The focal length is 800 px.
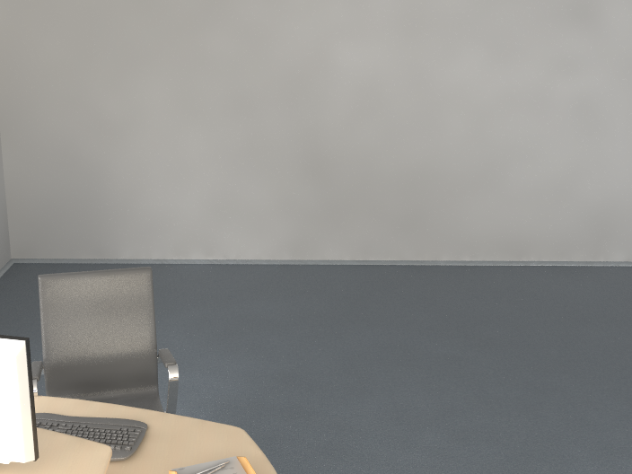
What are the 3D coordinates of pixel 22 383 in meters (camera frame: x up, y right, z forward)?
(-0.40, -0.80, 2.15)

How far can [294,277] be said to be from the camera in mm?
6427

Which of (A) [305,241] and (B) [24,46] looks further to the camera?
(A) [305,241]

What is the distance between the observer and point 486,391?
4699mm

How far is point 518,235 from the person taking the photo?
6.80 metres

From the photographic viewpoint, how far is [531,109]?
255 inches

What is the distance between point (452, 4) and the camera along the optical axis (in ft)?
20.4

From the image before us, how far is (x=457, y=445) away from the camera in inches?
163

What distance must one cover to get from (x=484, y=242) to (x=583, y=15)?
1.96 m

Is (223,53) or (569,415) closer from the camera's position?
(569,415)

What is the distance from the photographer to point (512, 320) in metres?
5.73

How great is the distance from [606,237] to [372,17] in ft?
8.90

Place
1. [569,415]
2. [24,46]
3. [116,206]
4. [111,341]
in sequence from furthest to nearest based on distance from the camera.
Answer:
[116,206]
[24,46]
[569,415]
[111,341]

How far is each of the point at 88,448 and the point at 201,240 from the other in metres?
4.31

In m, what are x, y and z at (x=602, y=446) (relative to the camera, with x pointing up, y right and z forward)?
(-1.07, 1.46, 4.18)

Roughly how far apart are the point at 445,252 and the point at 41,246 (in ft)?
11.2

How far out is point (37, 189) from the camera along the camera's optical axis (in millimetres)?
6446

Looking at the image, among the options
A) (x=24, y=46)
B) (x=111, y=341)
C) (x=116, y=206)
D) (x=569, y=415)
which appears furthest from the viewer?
(x=116, y=206)

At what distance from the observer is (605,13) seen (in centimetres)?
630

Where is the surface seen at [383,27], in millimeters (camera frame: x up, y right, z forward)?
(1639, 528, 6223)

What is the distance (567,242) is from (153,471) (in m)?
5.08

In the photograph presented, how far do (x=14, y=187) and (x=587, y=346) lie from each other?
14.9 feet
